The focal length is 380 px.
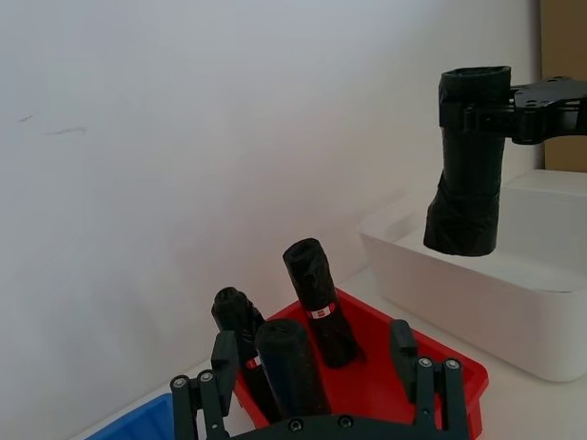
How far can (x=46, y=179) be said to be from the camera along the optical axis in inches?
16.22

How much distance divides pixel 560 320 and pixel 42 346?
538 mm

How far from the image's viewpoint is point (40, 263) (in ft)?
1.39

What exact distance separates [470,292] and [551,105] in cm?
20.5

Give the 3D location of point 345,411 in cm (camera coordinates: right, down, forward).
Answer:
(5.6, 20.4, 39.9)

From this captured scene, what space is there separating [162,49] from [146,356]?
39.2cm

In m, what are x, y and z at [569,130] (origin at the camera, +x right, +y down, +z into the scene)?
(0.184, -0.060, 0.244)

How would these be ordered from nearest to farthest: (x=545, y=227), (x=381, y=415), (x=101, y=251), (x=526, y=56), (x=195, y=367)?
(x=381, y=415) → (x=101, y=251) → (x=545, y=227) → (x=195, y=367) → (x=526, y=56)

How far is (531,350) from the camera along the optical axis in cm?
35.0

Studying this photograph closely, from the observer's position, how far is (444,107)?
285 millimetres

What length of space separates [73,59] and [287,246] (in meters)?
0.36

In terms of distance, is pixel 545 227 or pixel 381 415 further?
pixel 545 227

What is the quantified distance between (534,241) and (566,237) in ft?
0.14

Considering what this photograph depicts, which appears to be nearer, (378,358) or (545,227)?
(378,358)

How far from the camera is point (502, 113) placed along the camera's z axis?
0.838 ft

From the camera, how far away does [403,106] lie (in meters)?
0.64

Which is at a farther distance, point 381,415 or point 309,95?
point 309,95

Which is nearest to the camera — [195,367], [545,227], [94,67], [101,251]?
[94,67]

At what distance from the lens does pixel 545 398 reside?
349 millimetres

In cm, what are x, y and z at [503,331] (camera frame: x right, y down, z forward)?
(20.9, 11.1, 36.9)

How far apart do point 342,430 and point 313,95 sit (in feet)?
1.64

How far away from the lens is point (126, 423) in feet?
1.23

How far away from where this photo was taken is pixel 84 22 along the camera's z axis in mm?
404
